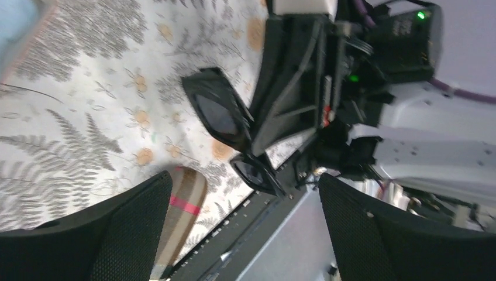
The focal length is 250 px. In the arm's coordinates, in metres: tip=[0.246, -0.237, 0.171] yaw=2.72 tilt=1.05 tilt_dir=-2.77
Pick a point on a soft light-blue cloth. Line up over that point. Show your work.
Soft light-blue cloth: pixel (19, 14)
Going straight down, the gripper lands at: (121, 140)
Error right in the picture: about -0.065 m
Error up in the picture: about 0.100 m
Picture right, in the arm's axes = (cos(yaw), sin(yaw)) = (cos(2.72), sin(2.72)) = (-0.912, 0.409)
Picture up, in the arm's axes = (-sin(yaw), cos(yaw)) = (-0.409, -0.912)
Move = error right * picture right + error up * picture up = -0.065 * (-0.912, 0.409) + 0.100 * (-0.409, -0.912) = (0.018, -0.118) m
Goal = tip + move = (0.246, -0.237) + (0.018, -0.118) = (0.264, -0.355) m
Length of the move = sqrt(0.018^2 + (-0.118)^2) = 0.119 m
Lined up already (within 0.02 m)? 0.119 >= 0.02, so no
